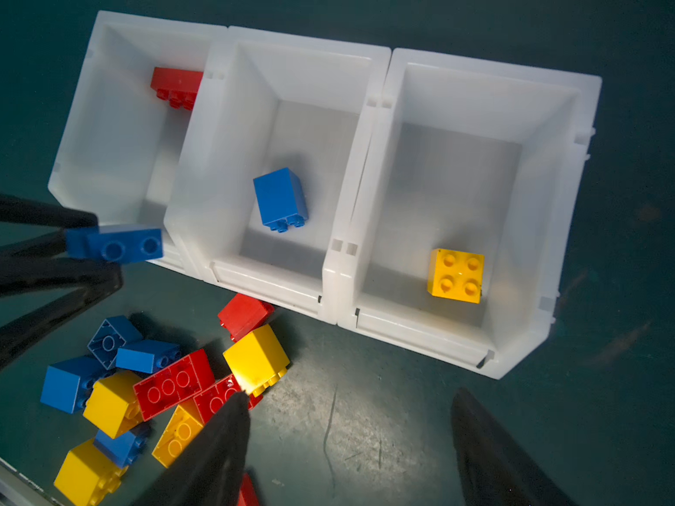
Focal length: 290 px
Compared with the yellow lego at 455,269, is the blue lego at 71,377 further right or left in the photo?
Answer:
left
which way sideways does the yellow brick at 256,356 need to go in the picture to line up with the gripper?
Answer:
right
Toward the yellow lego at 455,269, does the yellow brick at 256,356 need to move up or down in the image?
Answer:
up
